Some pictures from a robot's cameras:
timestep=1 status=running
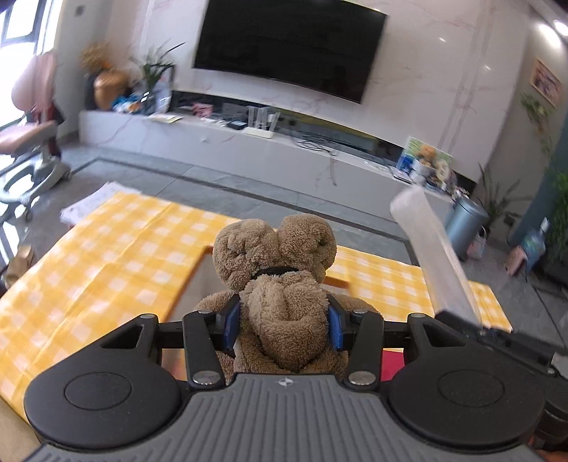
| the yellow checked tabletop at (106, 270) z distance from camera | 0.39 metres. |
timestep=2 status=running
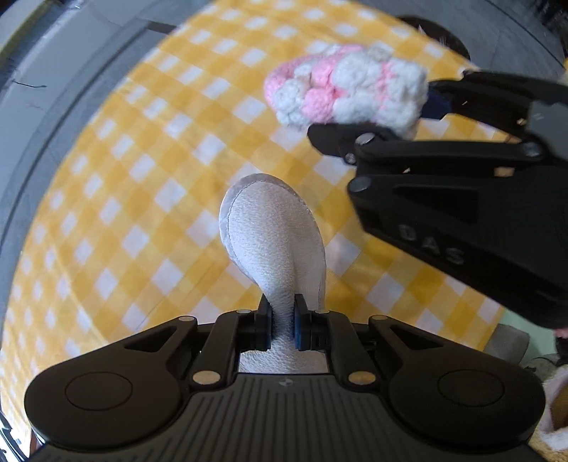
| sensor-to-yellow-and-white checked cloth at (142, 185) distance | 0.27 metres. |
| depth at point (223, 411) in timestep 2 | 0.05 metres. |
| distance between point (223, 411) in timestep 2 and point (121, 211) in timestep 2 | 0.29 metres. |
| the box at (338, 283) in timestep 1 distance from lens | 0.36 metres. |
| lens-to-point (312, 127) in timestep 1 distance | 1.72 metres. |
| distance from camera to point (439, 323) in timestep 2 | 0.24 metres. |
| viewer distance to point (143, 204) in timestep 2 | 0.27 metres. |
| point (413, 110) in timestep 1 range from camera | 1.53 metres. |
